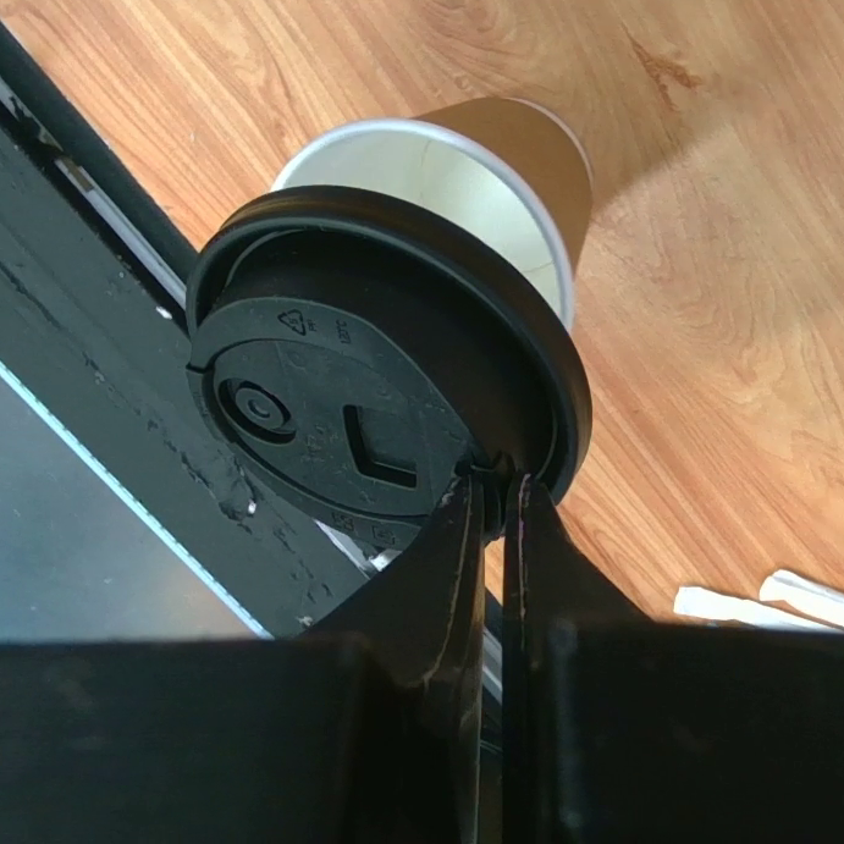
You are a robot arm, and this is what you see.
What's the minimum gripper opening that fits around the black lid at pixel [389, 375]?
8.5 centimeters
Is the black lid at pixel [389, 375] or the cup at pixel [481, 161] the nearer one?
the black lid
